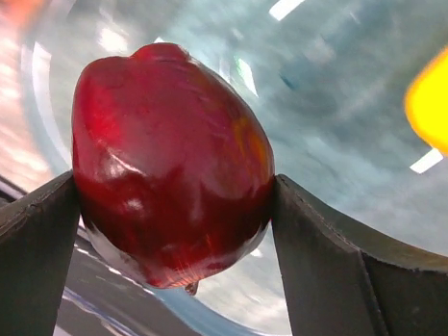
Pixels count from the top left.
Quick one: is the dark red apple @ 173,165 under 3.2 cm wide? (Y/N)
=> N.
